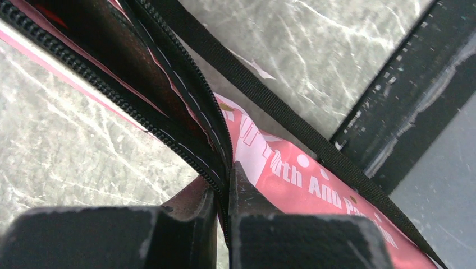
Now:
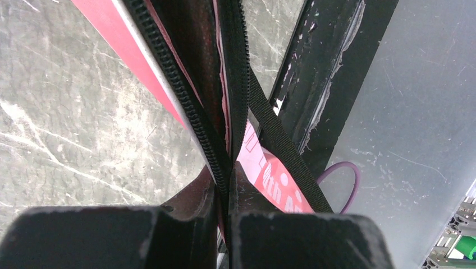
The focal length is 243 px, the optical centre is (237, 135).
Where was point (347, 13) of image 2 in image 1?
[431, 74]
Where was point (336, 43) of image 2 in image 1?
[412, 101]
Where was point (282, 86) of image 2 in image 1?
[345, 131]
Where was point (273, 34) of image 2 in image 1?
[350, 78]
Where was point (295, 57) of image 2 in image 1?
[367, 106]
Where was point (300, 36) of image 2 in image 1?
[377, 87]
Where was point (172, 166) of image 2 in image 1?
hidden
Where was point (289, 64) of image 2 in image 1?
[358, 111]
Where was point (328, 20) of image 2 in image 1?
[410, 77]
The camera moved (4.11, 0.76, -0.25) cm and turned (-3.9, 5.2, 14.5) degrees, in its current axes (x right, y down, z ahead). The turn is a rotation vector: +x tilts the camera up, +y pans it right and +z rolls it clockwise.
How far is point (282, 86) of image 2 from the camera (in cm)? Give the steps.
In image 1: (345, 131)
Lens distortion: small
Corrected for the turn = (345, 131) rotated by (3.9, -5.2, -14.5) degrees = (314, 91)
Shift in x = 314 - 282 = 32 px
Pixels from centre = 314 - 237 = 77 px
Depth = (focal length * move right - pixels from centre * move ahead) / shift = (243 * 4.11 - 77 * (-0.25)) / 32 = (998.73 - (-19.25)) / 32 = 1017.98 / 32 = 31.8 cm
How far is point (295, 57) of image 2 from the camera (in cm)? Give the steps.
In image 1: (367, 106)
Lens distortion: small
Corrected for the turn = (367, 106) rotated by (3.9, -5.2, -14.5) degrees = (329, 63)
Shift in x = 329 - 295 = 34 px
Pixels from centre = 329 - 237 = 92 px
Depth = (focal length * move right - pixels from centre * move ahead) / shift = (243 * 4.11 - 92 * (-0.25)) / 34 = (998.73 - (-23)) / 34 = 1021.73 / 34 = 30.1 cm
